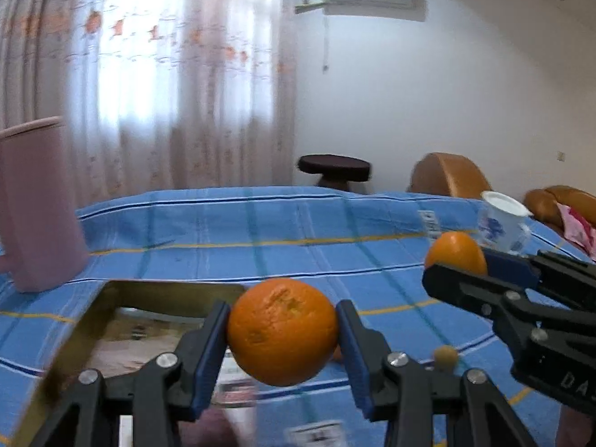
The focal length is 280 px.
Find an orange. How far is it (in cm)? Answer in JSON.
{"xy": [281, 324], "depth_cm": 9.6}
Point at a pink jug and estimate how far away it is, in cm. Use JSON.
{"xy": [61, 253], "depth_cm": 27.3}
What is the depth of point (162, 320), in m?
0.242
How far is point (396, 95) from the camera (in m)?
2.091
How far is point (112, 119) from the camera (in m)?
0.876
